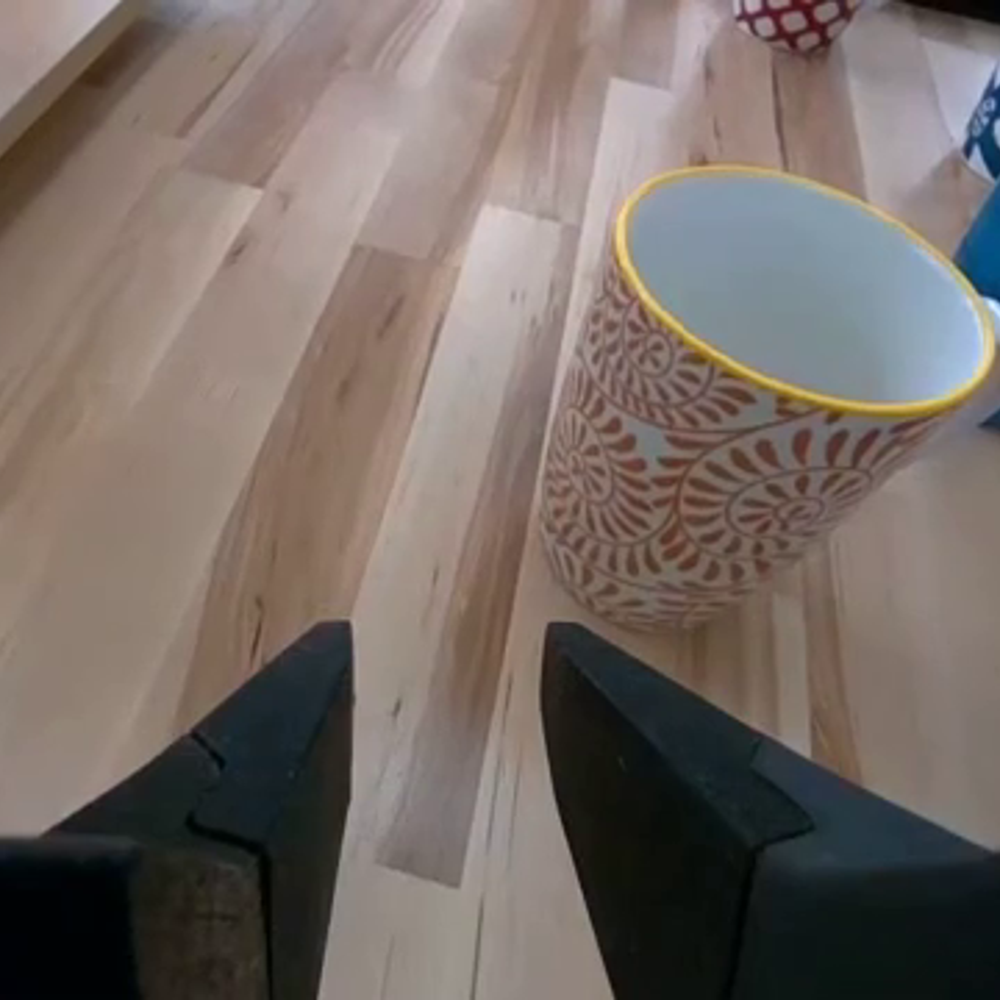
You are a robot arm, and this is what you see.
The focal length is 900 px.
<question>Can I get the width of the orange-patterned mug at <748, 390>?
Options: 24 mm | 83 mm | 13 mm | 45 mm</question>
<answer>83 mm</answer>
<question>What distance separates the orange-patterned mug at <748, 390> from the camera?
Options: 261 mm | 179 mm | 380 mm</question>
<answer>179 mm</answer>
<question>From the image, estimate how long the orange-patterned mug at <748, 390> really is.
Options: 119 mm | 78 mm | 183 mm | 281 mm</question>
<answer>119 mm</answer>
